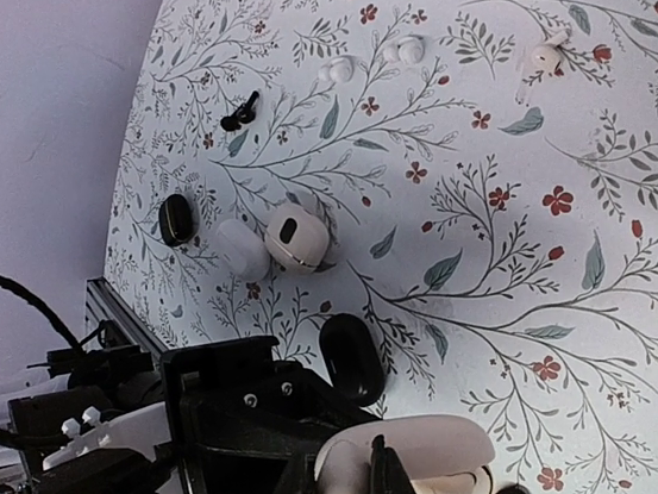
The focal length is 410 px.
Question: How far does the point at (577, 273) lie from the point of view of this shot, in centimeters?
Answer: 19.5 centimeters

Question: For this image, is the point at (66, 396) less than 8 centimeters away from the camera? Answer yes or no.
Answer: No

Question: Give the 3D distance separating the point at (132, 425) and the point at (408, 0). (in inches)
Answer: 12.3 inches

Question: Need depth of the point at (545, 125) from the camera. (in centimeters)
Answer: 20.5 centimeters

